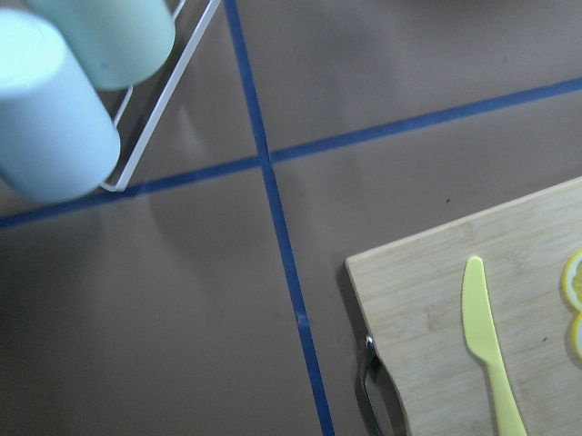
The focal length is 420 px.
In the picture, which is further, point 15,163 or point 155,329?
point 155,329

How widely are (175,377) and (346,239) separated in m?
0.18

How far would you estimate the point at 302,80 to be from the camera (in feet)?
1.11

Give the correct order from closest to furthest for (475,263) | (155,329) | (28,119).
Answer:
(28,119) → (475,263) → (155,329)

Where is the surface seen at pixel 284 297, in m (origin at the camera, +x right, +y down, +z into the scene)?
(-0.006, 0.061, 0.337)

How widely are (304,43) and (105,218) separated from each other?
0.21 metres

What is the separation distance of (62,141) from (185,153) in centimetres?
12.4

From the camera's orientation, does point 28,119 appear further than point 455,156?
No

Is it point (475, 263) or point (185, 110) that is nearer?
point (475, 263)

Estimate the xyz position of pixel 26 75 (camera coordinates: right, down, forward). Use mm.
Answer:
(-126, -69, 201)

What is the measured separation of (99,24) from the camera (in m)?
0.22

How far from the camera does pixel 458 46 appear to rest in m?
0.33

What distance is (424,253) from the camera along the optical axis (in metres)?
0.32

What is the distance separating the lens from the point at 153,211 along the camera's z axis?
13.42 inches

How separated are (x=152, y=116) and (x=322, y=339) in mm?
220

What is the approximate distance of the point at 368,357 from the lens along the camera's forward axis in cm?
33.2

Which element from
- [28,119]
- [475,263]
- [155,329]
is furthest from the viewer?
[155,329]

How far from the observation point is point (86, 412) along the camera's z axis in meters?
0.34

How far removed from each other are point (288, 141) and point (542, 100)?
0.20 meters

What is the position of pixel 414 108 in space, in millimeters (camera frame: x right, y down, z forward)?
(97, -89, 335)

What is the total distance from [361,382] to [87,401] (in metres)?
0.22

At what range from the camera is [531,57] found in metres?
0.33

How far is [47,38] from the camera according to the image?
207 millimetres
